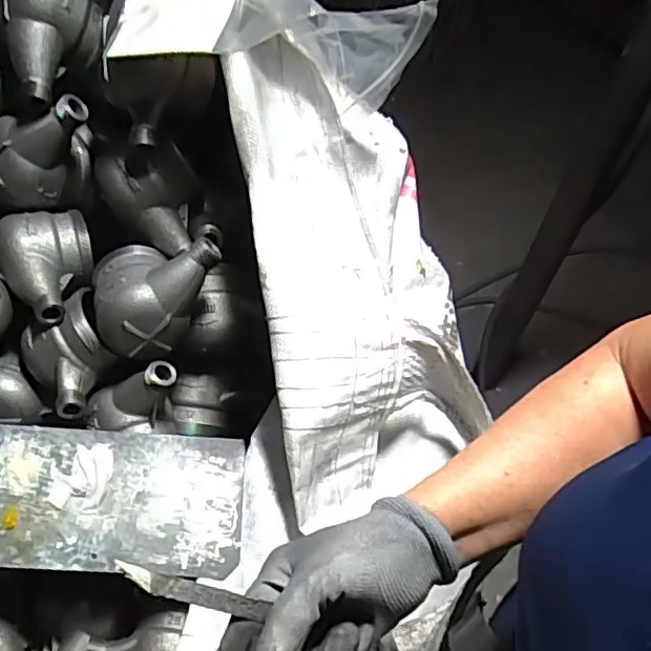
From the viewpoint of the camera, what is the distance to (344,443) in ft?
1.73

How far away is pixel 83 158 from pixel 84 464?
0.29 meters

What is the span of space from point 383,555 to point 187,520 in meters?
0.23

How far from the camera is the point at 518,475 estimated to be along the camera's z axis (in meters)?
0.39

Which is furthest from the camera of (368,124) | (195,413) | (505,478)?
(195,413)

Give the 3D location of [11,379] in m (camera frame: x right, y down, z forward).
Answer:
(-0.289, 0.049, 0.549)

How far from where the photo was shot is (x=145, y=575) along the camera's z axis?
32.6 cm

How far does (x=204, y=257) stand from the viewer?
1.738 ft

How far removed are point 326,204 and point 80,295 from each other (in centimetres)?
23.4

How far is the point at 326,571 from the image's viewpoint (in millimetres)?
333

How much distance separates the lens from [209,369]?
2.045 ft

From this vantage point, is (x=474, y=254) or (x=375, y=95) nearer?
(x=375, y=95)

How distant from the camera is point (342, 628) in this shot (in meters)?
0.34

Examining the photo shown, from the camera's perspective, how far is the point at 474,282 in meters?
1.80

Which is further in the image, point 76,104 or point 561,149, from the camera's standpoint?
point 561,149

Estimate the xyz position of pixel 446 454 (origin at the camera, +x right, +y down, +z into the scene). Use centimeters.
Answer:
(11.4, 12.3, 60.6)

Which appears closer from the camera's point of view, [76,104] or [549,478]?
[549,478]

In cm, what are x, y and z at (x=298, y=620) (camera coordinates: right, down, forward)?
(-1.4, 15.5, 32.2)

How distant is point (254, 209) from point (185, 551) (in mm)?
286

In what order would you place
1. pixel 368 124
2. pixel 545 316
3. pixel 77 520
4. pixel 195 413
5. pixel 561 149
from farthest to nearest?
1. pixel 561 149
2. pixel 545 316
3. pixel 195 413
4. pixel 368 124
5. pixel 77 520

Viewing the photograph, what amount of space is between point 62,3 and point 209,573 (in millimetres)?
476

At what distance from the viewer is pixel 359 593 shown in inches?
13.20

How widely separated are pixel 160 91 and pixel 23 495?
35.1cm
